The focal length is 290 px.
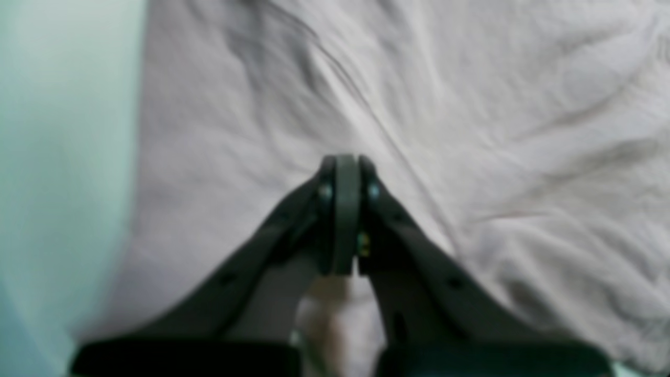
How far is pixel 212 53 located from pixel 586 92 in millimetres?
217

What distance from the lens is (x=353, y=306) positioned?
0.474 feet

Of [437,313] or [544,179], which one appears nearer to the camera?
[437,313]

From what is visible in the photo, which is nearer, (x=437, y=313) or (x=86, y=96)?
(x=437, y=313)

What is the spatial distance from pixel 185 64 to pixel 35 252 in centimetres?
9.4

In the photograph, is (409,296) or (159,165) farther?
(159,165)

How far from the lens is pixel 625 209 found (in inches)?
7.40

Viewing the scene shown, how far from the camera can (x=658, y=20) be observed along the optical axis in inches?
7.45

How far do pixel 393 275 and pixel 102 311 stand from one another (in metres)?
0.121

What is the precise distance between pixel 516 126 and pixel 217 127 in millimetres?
165

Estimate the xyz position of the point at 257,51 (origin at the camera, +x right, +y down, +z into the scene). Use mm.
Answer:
(-38, -64, 131)

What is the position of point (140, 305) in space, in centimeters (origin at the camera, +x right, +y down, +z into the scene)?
(-8.5, 4.8, 11.9)

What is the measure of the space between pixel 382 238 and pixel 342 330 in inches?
3.18

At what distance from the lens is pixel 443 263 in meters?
0.069

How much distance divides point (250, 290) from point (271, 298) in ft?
0.039

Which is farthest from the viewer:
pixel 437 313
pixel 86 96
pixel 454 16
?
pixel 454 16

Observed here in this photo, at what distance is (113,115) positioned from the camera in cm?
11.4

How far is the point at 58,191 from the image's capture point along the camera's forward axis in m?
0.109

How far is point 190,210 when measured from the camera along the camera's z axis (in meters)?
0.125

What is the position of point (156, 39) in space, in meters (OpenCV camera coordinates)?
(-0.075, -0.063, 0.116)

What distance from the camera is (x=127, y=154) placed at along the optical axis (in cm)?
11.6

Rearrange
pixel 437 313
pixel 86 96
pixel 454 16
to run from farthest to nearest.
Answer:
pixel 454 16
pixel 86 96
pixel 437 313

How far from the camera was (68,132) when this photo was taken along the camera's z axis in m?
0.109
